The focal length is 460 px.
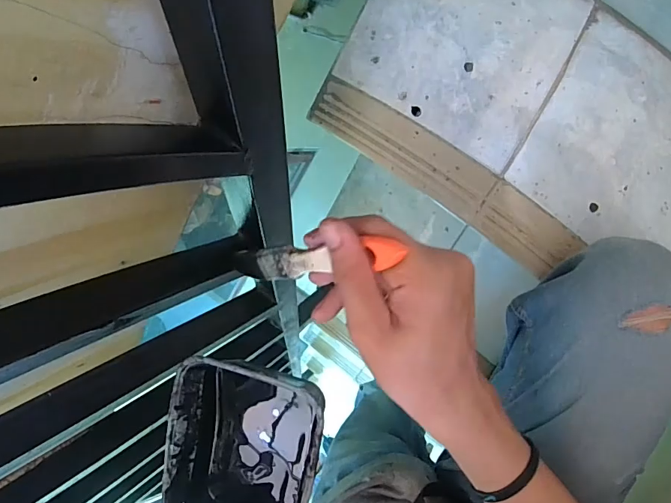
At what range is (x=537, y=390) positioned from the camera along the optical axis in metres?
0.306

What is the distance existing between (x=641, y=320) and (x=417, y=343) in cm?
14.8

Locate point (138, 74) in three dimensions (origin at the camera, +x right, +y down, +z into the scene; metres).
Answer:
(-0.100, -0.096, 0.214)

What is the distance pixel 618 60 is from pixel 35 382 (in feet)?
1.845

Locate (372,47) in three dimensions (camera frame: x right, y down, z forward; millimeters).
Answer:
(42, -198, 418)

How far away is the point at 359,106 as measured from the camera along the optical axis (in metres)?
0.443

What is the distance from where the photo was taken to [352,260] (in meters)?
0.245

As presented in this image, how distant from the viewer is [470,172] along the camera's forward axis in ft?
1.362

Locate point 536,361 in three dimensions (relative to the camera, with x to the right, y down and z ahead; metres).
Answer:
(0.152, 0.077, 0.313)

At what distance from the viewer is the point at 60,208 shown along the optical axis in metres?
0.223

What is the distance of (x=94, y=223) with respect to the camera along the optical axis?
25.9cm

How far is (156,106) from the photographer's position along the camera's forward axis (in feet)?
0.800

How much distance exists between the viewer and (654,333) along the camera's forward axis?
0.235m

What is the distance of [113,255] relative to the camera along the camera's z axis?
301mm
